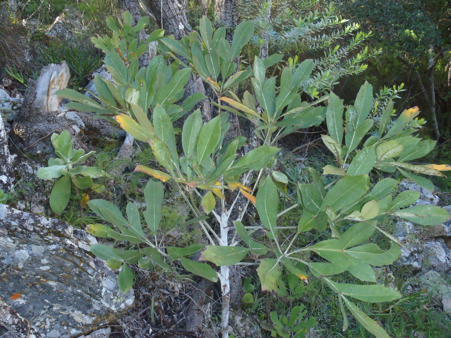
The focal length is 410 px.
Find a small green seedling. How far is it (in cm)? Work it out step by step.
Location: (68, 172)
Edge pixels: (61, 212), (68, 133)
Size in the image = sqrt((68 - 61)**2 + (212 - 133)**2) = 79 px
Physical size ~ 29.6 cm
Distance = focal length * physical size / size in the image = 410 * 29.6 / 79 = 153.6 cm
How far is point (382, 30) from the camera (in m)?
2.745
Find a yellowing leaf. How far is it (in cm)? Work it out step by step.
Location: (153, 172)
Edge pixels: (135, 167), (170, 178)
Size in the image = sqrt((170 - 135)**2 + (178 - 167)**2) = 37 px
Physical size ~ 8.9 cm
Distance = focal length * physical size / size in the image = 410 * 8.9 / 37 = 98.6 cm
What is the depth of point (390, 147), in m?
1.111
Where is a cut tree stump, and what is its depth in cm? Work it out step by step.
Location: (51, 85)
Edge pixels: (42, 110), (63, 61)
Size in the image = sqrt((63 - 42)**2 + (110 - 61)**2) = 53 px
Physical size ~ 24.8 cm
Distance = focal length * physical size / size in the image = 410 * 24.8 / 53 = 191.8 cm
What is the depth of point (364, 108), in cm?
120.9
